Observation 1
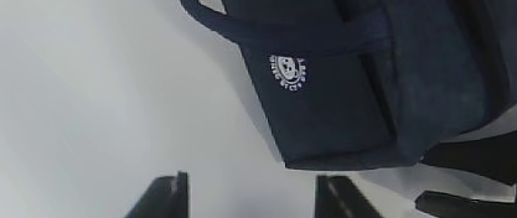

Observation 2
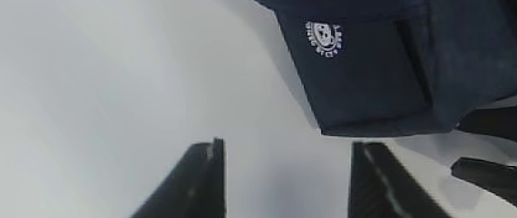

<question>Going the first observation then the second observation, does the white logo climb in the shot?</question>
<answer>yes</answer>
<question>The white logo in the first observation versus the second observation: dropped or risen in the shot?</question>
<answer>dropped</answer>
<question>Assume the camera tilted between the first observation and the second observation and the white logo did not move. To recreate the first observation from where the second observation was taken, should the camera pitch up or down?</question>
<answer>up</answer>
